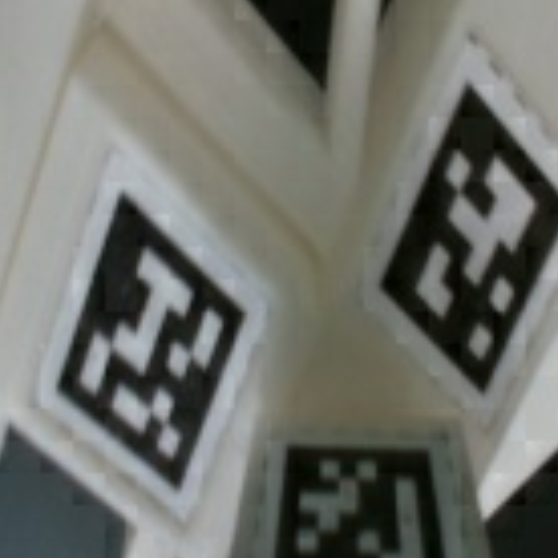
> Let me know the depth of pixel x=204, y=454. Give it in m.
0.102
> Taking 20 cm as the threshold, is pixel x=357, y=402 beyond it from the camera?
no
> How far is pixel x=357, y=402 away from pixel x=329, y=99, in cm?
2.8
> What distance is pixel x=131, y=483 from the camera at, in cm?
10.2
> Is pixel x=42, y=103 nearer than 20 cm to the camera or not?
yes
